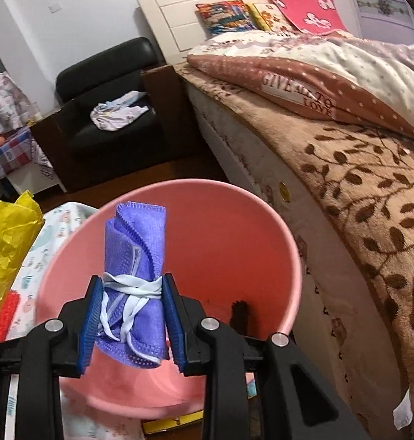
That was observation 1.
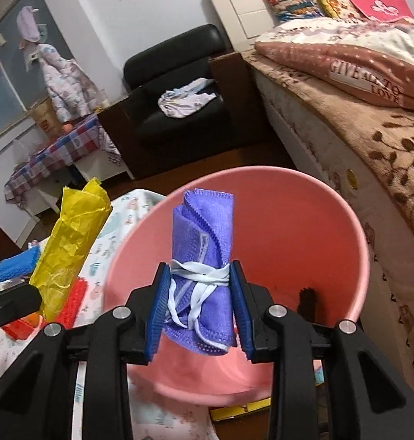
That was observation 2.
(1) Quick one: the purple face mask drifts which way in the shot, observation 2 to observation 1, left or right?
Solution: Left
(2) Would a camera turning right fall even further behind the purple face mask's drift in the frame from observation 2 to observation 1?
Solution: Yes
